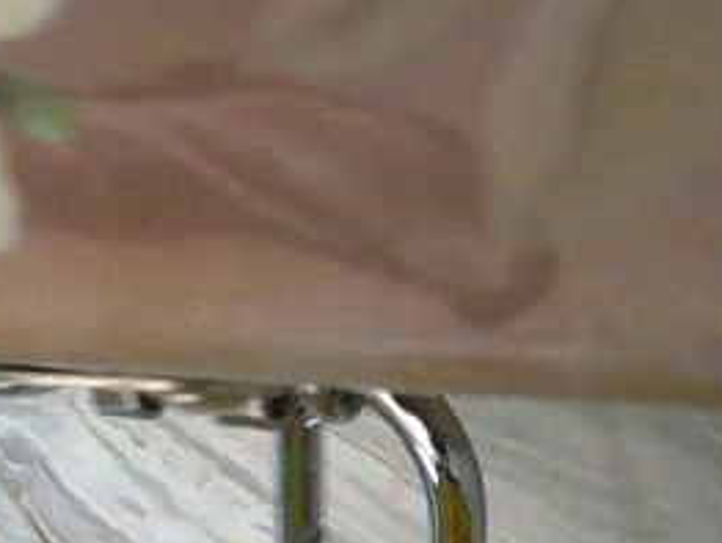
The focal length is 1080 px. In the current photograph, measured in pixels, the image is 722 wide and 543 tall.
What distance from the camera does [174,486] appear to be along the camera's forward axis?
173 millimetres

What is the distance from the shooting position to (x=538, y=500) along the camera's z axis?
0.440 ft

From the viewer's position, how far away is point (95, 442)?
0.600 ft

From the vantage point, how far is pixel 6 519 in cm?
20.1

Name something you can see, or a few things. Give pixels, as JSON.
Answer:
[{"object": "pink floral box", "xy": [431, 64]}]

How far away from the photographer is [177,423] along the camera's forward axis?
0.171 m
